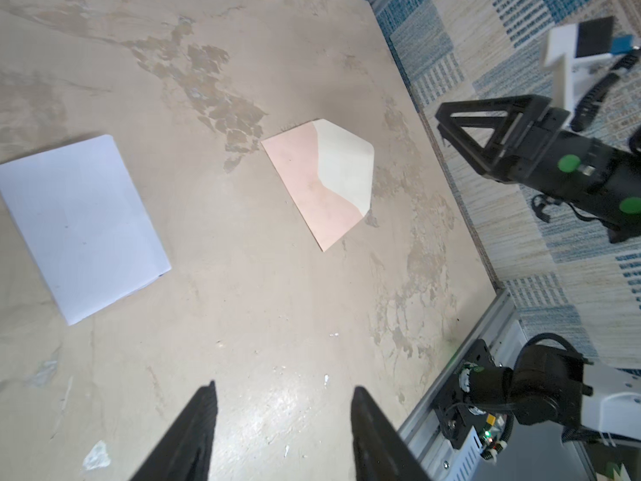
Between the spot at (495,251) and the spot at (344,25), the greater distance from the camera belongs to the spot at (495,251).
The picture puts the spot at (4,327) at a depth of 17.7 cm.
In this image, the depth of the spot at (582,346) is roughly 68.6 cm.
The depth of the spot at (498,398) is 44.7 cm.
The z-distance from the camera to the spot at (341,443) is 33.4 cm.
